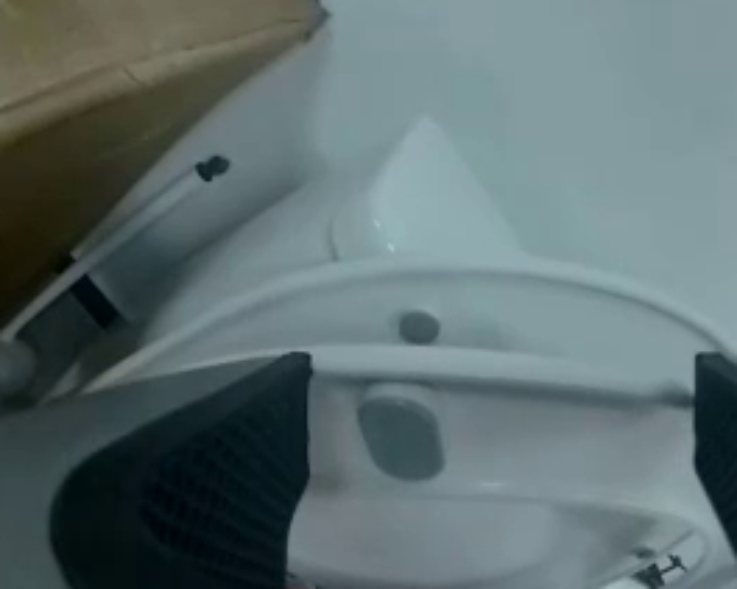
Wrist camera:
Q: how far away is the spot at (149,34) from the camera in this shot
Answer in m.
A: ~0.171 m.
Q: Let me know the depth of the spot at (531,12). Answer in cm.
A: ~23.8 cm.
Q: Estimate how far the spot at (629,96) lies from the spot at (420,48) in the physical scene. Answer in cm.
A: ~17.2 cm.
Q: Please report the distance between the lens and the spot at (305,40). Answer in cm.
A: ~29.8 cm.
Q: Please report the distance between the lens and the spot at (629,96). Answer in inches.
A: ~9.9 in.
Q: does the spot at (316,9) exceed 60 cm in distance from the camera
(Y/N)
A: N.
